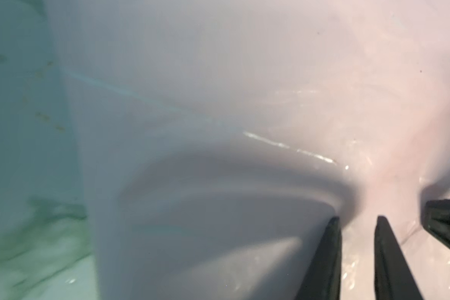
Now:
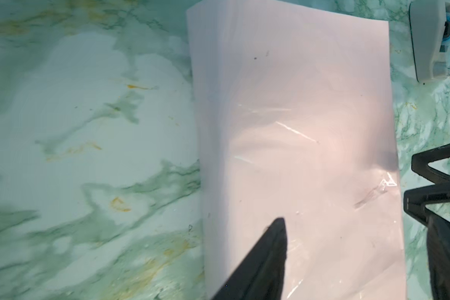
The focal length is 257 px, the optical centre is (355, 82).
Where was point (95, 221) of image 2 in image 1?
out of view
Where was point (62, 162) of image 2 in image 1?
out of view
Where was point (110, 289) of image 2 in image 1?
out of view
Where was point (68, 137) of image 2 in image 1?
out of view
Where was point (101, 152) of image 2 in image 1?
out of view
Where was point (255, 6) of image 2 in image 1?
out of view
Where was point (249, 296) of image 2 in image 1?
on the gripper
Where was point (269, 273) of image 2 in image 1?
on the gripper
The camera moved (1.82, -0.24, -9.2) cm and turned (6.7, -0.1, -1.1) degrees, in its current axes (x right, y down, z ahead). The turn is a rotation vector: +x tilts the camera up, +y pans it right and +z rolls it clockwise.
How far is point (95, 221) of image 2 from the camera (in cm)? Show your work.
In image 1: out of view, so can't triangulate
Depth by eye ≈ 15.8 cm
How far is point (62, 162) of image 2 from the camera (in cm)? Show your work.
In image 1: out of view, so can't triangulate
Depth by eye ≈ 15.1 cm
